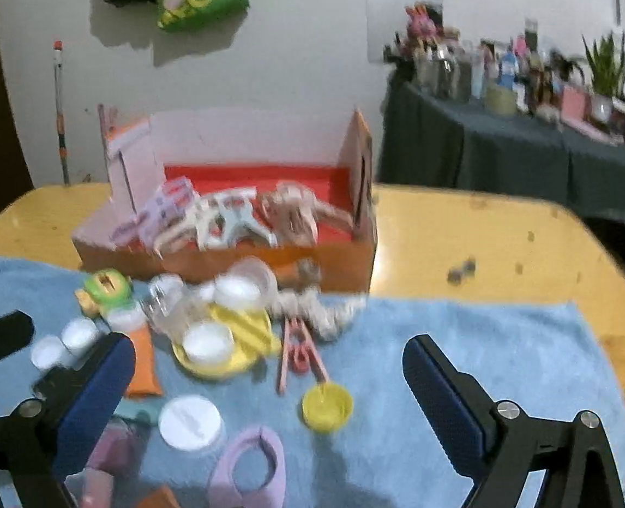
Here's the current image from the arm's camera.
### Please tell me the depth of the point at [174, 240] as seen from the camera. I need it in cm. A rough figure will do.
That's 29 cm.

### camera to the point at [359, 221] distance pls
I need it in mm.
335 mm.

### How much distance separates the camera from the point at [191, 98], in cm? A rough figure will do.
Roughly 110 cm from the viewpoint.

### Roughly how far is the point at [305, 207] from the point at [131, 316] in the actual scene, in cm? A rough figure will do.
Just about 20 cm.

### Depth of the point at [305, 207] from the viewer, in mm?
I'd say 341 mm.

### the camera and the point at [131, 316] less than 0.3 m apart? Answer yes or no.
Yes

